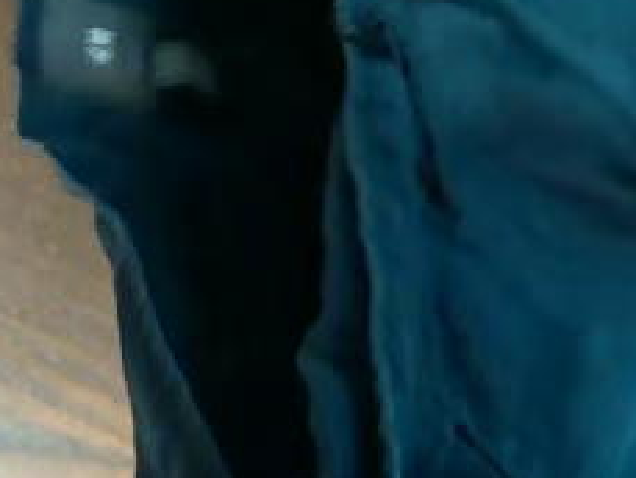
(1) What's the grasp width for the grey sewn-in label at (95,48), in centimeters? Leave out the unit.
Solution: 3.4
